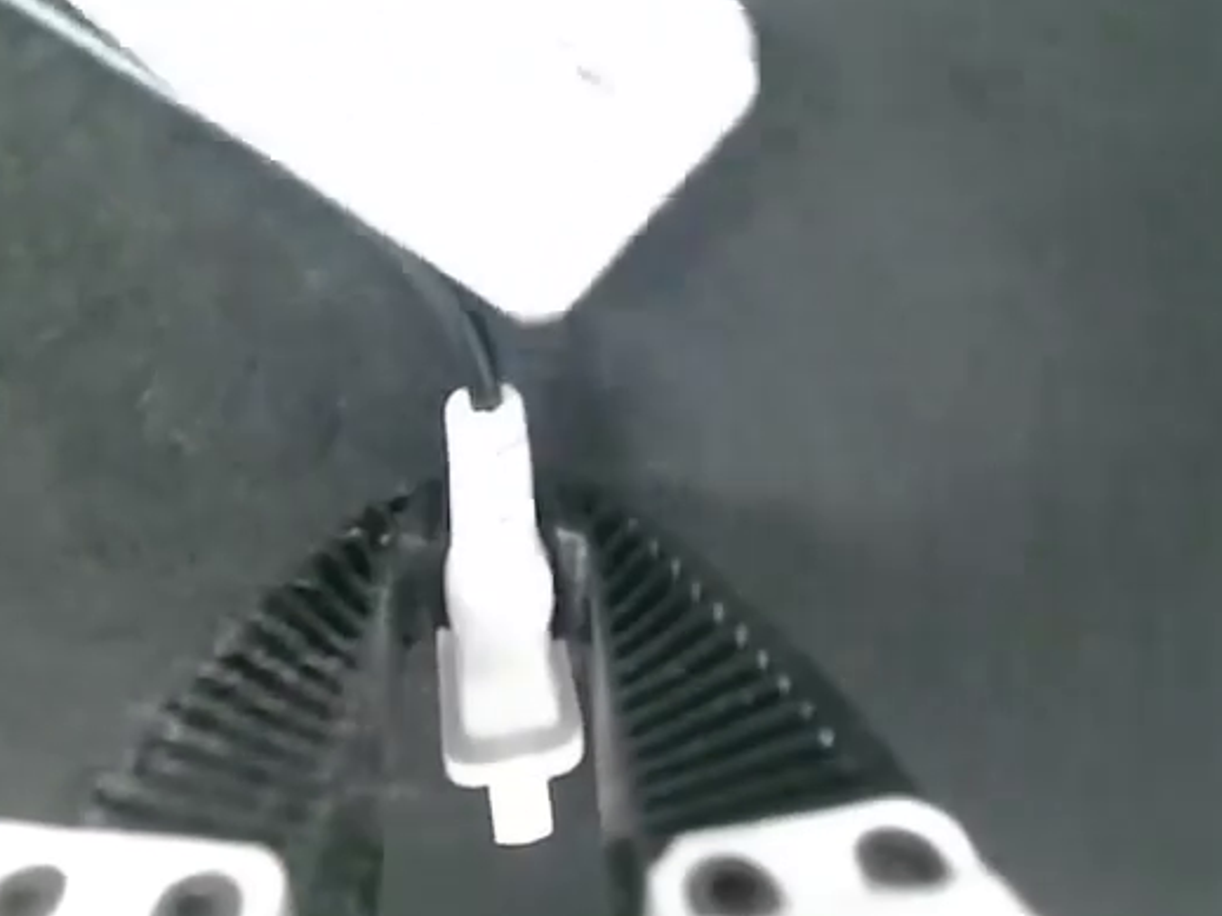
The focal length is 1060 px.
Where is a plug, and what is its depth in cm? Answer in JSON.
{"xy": [507, 646], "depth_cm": 12.0}
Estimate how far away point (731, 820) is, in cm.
8.3
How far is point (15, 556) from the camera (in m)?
0.130
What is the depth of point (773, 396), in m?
0.119
